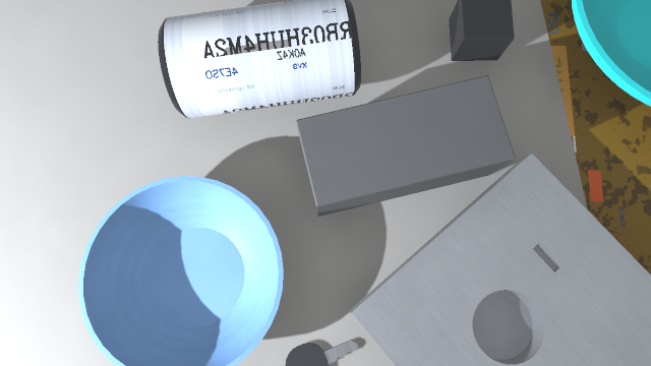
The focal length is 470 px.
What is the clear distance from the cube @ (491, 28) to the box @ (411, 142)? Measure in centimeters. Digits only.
3.3
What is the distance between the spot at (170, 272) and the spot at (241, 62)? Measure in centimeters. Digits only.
14.8
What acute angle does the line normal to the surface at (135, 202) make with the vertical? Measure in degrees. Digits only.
66
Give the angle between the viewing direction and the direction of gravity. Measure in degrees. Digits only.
11
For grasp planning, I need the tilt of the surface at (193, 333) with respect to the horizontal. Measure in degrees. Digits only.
34
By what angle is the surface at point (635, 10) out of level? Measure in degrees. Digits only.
0
